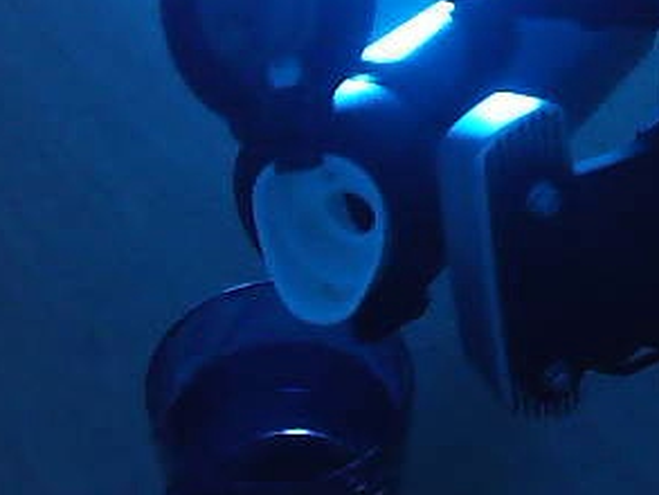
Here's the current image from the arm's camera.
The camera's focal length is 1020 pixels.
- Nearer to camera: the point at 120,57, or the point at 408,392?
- the point at 408,392
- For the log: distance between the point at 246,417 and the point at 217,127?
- about 225 mm
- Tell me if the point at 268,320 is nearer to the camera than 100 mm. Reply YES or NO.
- NO
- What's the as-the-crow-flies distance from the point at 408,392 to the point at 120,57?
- about 344 mm
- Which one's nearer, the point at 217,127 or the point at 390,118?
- the point at 390,118
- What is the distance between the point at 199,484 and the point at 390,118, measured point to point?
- about 113 mm
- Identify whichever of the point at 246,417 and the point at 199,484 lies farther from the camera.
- the point at 246,417
